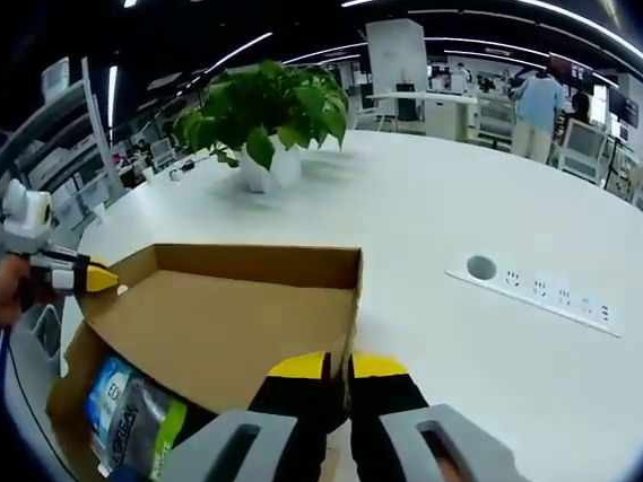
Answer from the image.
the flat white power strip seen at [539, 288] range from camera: 193 mm.
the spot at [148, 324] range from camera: 179 mm.
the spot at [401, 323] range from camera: 214 mm.
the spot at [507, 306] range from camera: 192 mm.
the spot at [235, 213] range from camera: 466 mm.
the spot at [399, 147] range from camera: 634 mm.
